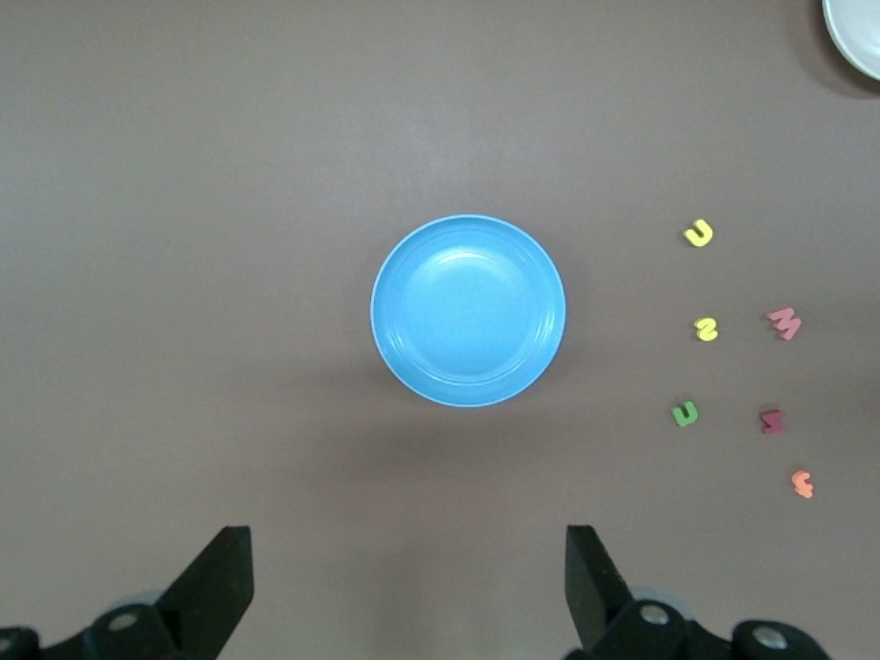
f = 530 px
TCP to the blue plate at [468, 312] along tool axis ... 16 inches
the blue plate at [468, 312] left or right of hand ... Right
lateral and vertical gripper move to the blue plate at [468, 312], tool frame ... 1 inch right; 2 inches up
